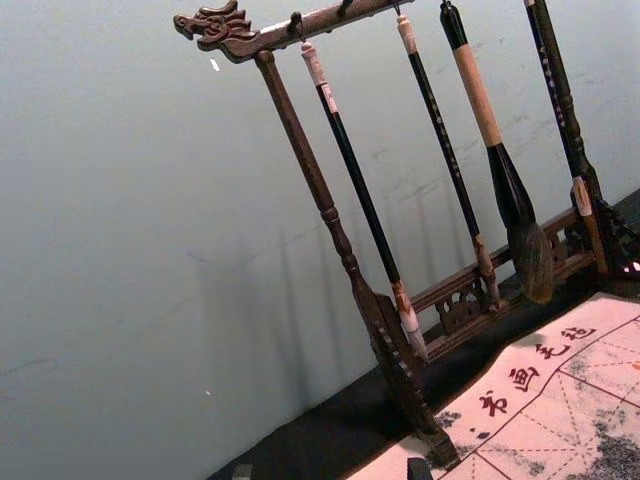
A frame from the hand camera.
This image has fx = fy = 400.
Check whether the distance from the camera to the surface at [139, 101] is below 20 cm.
no
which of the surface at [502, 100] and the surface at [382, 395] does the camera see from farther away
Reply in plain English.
The surface at [502, 100] is further away.
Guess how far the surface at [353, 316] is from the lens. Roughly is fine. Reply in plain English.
Estimated at 41 cm.
